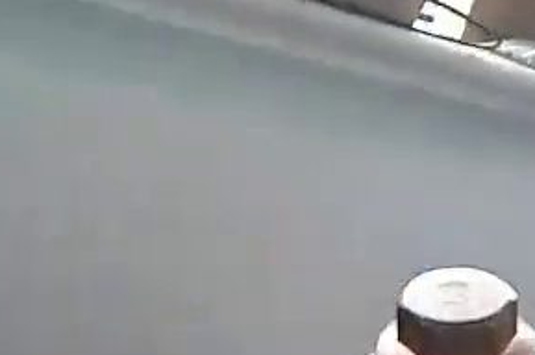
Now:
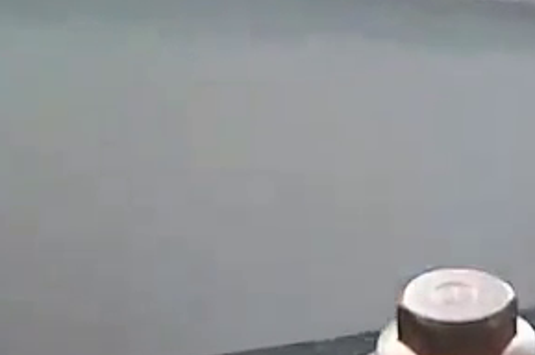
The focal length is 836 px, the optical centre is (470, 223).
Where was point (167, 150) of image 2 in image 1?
[260, 222]
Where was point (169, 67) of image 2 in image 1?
[277, 149]
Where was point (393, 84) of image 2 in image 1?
[469, 192]
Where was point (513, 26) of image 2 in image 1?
out of view
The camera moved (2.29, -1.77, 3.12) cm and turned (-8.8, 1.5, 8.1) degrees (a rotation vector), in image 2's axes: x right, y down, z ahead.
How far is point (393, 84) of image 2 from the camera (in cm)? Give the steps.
Same point in image 1: (469, 192)
Lens distortion: small
With the camera's turn undone = (469, 192) rotated by (8.8, -1.5, -8.1) degrees = (433, 64)
Parallax in x = 433 - 393 = 40 px
Pixels from centre = 433 - 470 = -37 px
Depth = (focal length * move right - pixels from centre * move ahead) / parallax = (836 * 2.29 - (-37) * 3.12) / 40 = (1914.44 - (-115.44)) / 40 = 2029.88 / 40 = 50.7 cm
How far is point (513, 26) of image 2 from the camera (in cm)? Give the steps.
Same point in image 1: out of view, so can't triangulate
Depth by eye ≈ 54.0 cm
